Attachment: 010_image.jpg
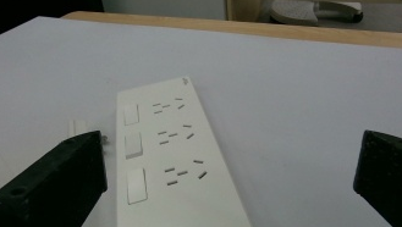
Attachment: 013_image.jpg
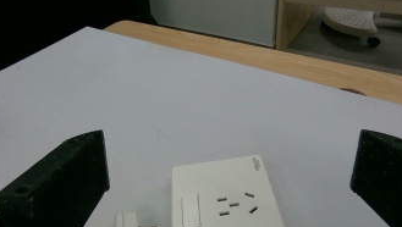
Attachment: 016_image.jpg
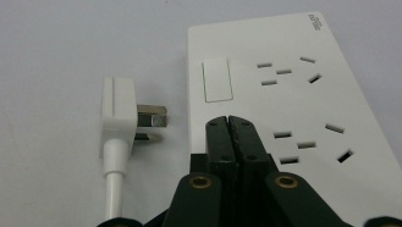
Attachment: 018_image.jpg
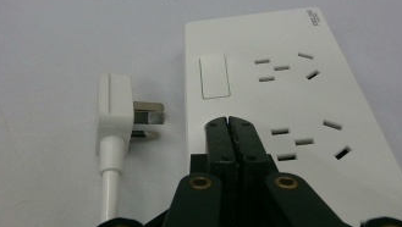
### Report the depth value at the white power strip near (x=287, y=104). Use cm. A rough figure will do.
The white power strip near (x=287, y=104) sits about 12 cm away.

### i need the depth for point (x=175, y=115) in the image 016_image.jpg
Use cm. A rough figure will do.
I'd estimate 16 cm.

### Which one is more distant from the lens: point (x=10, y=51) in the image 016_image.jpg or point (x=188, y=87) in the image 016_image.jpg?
Point (x=10, y=51) in the image 016_image.jpg is further away.

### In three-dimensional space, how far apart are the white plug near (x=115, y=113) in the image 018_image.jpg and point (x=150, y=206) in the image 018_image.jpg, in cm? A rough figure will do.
Roughly 5 cm.

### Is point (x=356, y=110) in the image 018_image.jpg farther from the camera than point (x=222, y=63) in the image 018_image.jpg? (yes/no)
No

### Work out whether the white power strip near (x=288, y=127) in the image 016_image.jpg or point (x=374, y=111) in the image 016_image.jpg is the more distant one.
Point (x=374, y=111) in the image 016_image.jpg, it's more distant.

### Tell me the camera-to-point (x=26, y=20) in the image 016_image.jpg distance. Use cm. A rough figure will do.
I'd say 24 cm.

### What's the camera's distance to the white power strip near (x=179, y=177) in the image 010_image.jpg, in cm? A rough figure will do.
Its depth is about 20 cm.

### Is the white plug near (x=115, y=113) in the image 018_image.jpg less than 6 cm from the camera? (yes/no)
No

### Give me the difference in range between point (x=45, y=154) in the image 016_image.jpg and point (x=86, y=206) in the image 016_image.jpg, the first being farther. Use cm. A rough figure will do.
2 cm farther.

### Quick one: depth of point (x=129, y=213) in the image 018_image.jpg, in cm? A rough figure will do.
Roughly 13 cm.

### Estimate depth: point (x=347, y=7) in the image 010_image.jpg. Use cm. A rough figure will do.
Point (x=347, y=7) in the image 010_image.jpg sits about 180 cm away.

